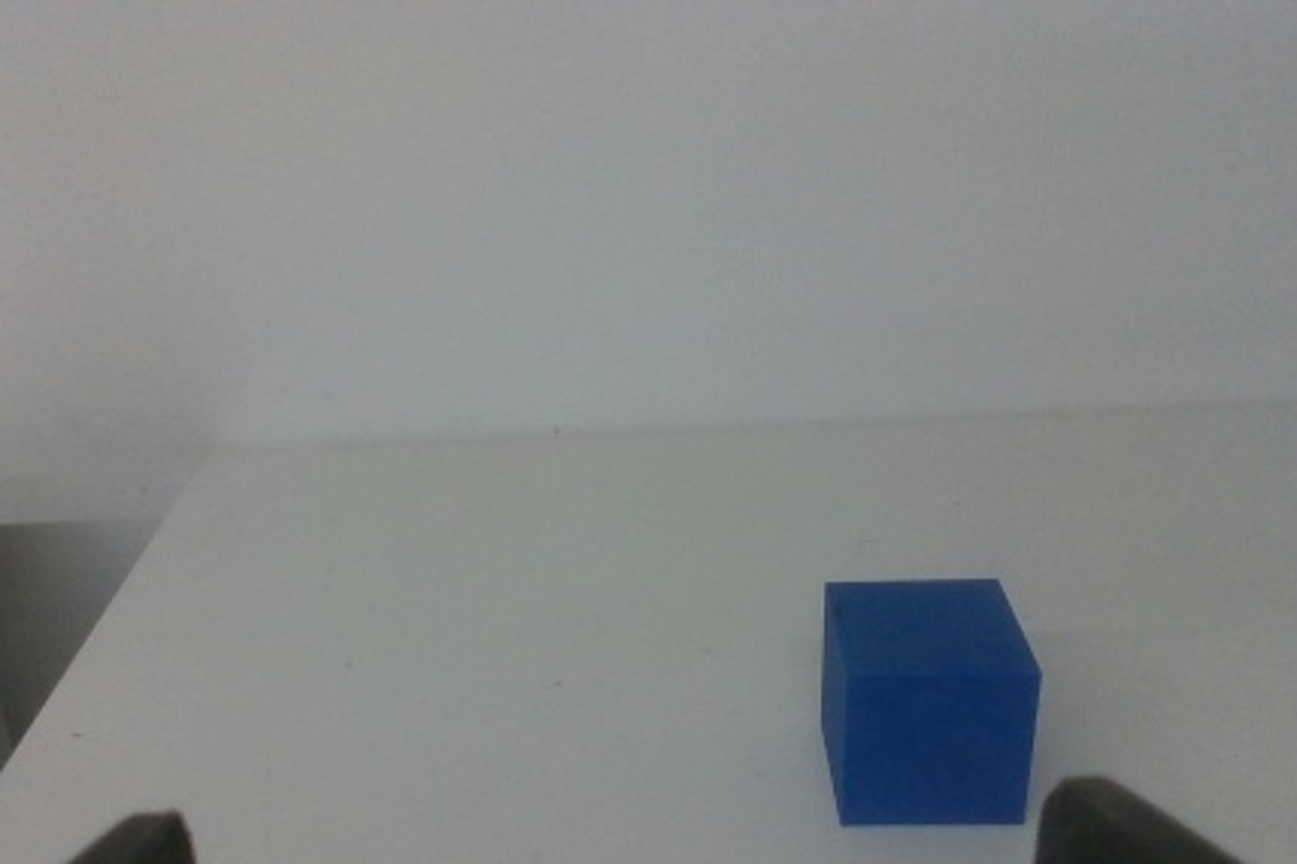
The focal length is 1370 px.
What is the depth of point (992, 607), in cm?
39.1
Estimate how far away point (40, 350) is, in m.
0.642
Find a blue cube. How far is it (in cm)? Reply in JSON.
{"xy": [928, 704], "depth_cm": 36.6}
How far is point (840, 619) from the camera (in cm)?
39.1
